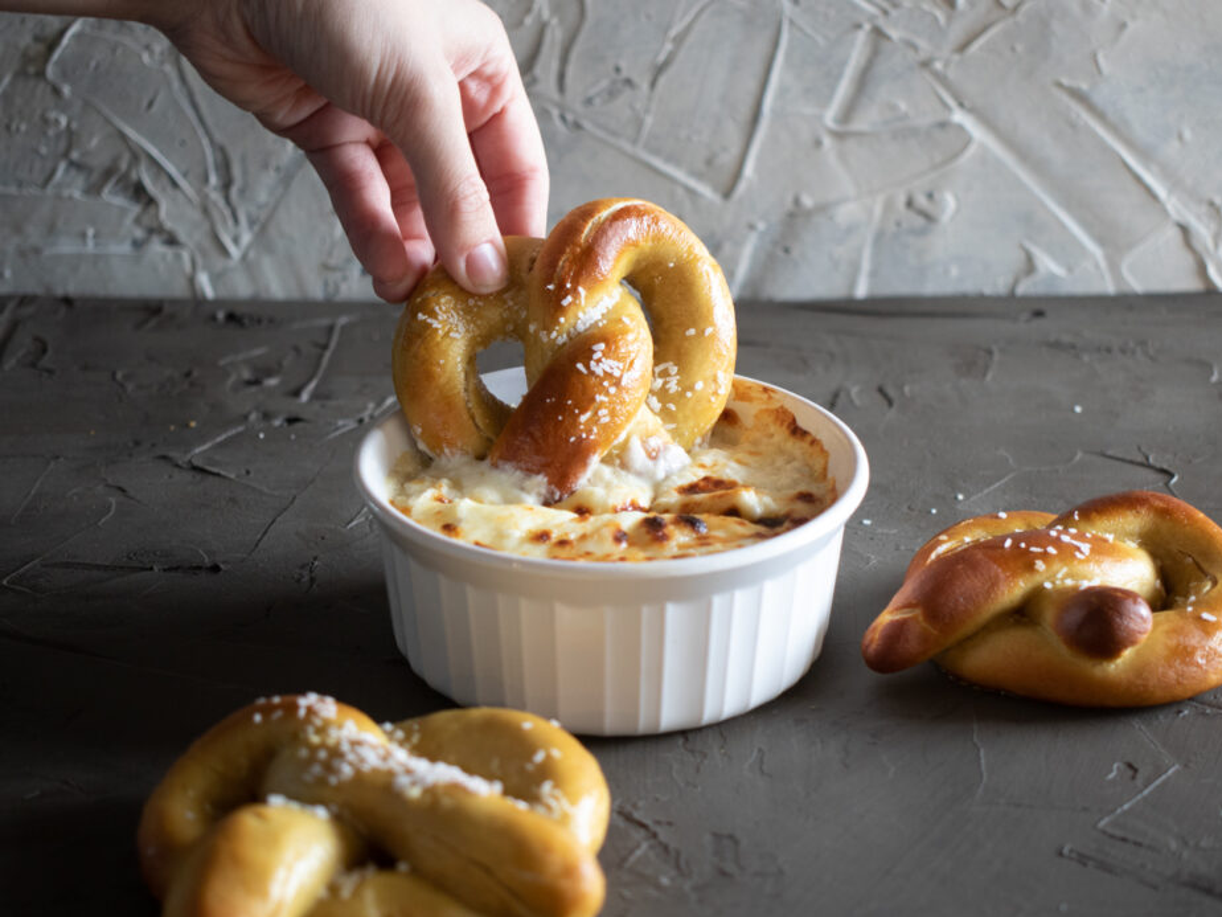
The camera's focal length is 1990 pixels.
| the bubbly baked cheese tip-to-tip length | 130 mm |
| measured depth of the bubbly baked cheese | 599 mm |
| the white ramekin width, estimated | 125 mm |
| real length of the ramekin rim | 134 mm |
